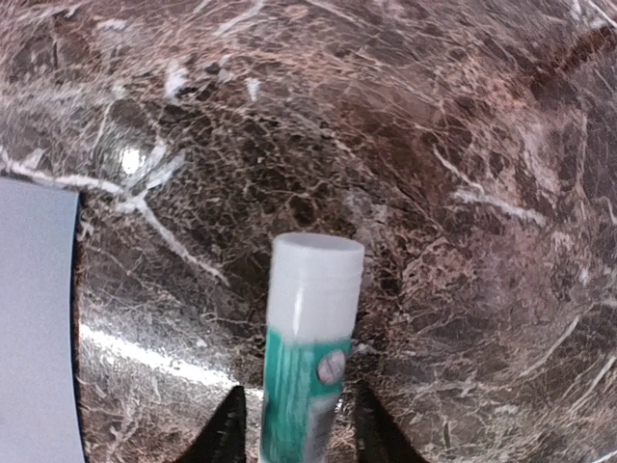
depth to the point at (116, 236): 113 mm
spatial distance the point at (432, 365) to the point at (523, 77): 127 mm
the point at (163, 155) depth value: 112 mm
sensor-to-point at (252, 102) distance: 110 mm
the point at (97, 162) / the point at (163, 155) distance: 30 mm
